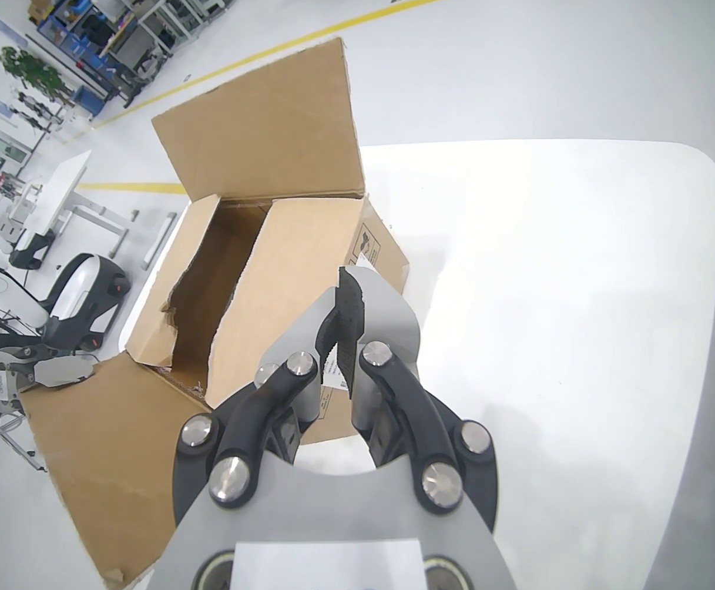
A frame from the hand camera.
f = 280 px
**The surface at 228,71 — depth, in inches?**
93.0 inches

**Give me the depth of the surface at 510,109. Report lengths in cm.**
112.2 centimetres

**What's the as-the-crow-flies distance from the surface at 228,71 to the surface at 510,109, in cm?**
254.8 centimetres

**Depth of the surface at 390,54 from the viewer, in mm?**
1552 millimetres

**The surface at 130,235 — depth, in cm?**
205.3 centimetres

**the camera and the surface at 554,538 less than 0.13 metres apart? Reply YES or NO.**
NO

